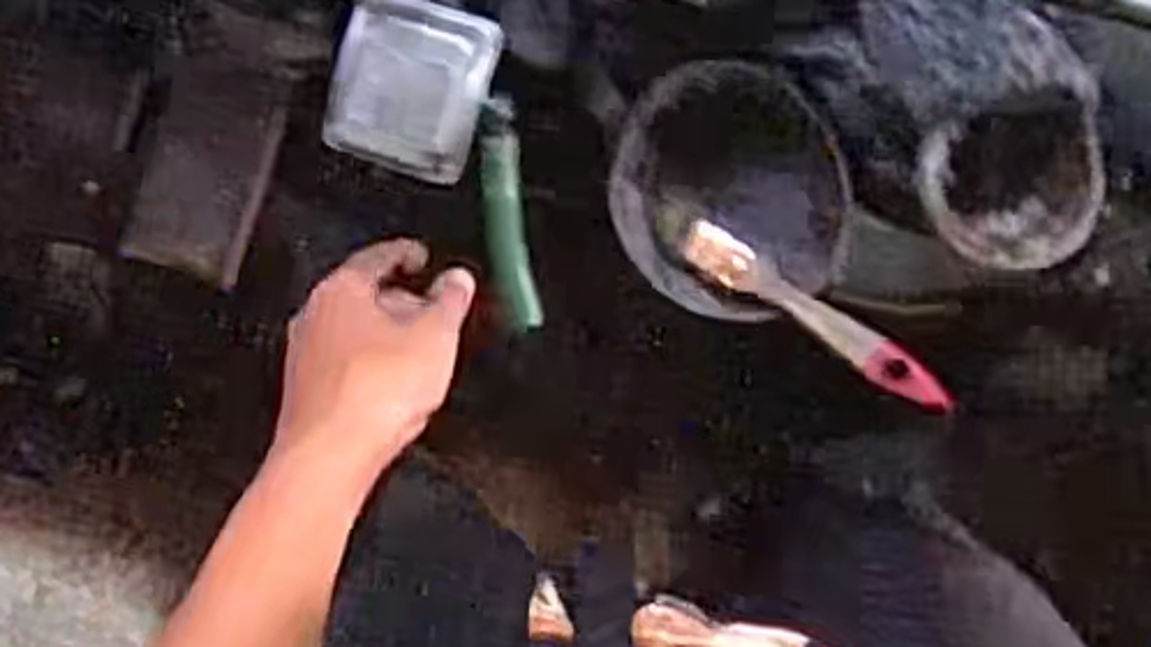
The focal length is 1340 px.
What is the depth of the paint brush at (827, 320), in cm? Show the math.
Edges: (681, 231), (951, 410)
Physical size parallel to the image plane ≈ 15.7 cm
Apparent size = √((951 - 681)² + (410 - 231)²) = 324 px
Distance = focal length · physical size / apparent size = 1340 · 15.7 / 324 = 64.9 cm
